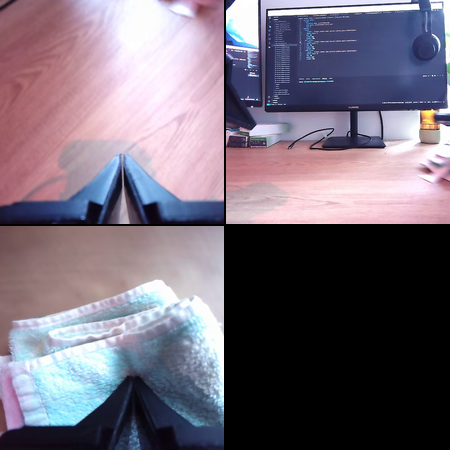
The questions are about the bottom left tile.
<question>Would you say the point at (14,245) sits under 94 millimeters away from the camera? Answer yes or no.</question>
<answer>no</answer>
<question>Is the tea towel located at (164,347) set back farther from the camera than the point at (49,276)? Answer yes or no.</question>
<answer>no</answer>
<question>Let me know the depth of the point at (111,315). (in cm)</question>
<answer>13.8 centimeters</answer>
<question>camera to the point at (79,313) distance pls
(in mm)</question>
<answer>142 millimeters</answer>
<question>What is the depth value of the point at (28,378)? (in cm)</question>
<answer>12.9 centimeters</answer>
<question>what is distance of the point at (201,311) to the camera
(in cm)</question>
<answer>10.6 centimeters</answer>
